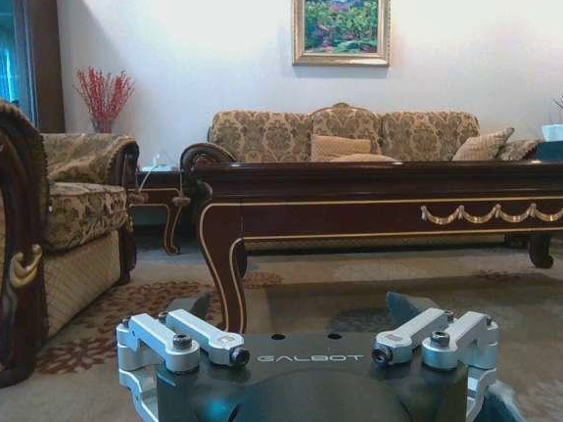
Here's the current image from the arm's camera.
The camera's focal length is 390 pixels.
Could you estimate how far the spot at (x=504, y=248) is from the camera, in feet? Its depth is about 7.9 feet.
Could you estimate how far the spot at (x=540, y=23) is from the camera, in feet? Its depth is about 10.7 feet.
Could you estimate how far the spot at (x=256, y=251) is from the camera, in feet? Its depth is about 7.3 feet.
Could you estimate how far the spot at (x=97, y=234) is from the camera, in feet? Its depth is about 4.2 feet.
